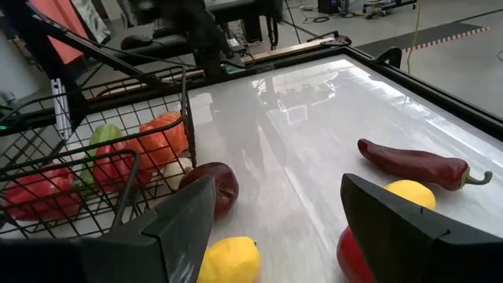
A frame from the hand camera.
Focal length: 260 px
1. Does aligning the hand with the yellow lemon at column 407, row 189 involve moving right?
A. Yes
B. No
A. Yes
2. Should the end effector go left or right so it's aligned with the red pepper at column 420, row 166?
A. right
B. left
A. right
3. Is the red pepper at column 420, row 166 still farther away than 10 centimetres along the line the tool tip is pointing?
A. No
B. Yes
B. Yes
